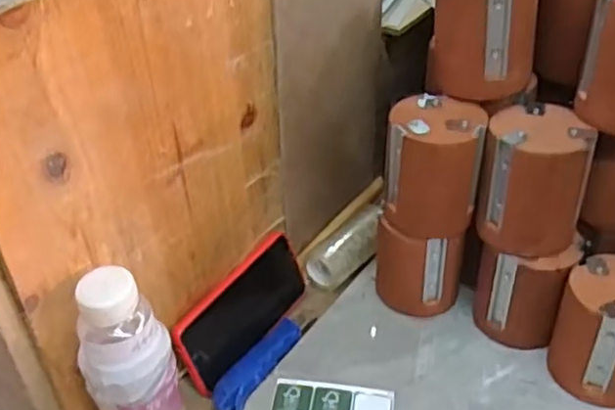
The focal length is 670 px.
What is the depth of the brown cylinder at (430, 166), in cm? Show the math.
Opposite edges: (435, 95), (435, 237)
Actual size ≈ 12.3 cm
Size in pixels = 237 - 95 = 142 px
Depth = focal length · actual size / size in pixels = 670 · 12.3 / 142 = 58.0 cm
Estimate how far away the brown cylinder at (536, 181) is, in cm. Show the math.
Opposite edges: (549, 104), (515, 256)
Actual size ≈ 12.8 cm
Size in pixels = √((549 - 515)² + (256 - 104)²) = 156 px
Depth = focal length · actual size / size in pixels = 670 · 12.8 / 156 = 55.0 cm
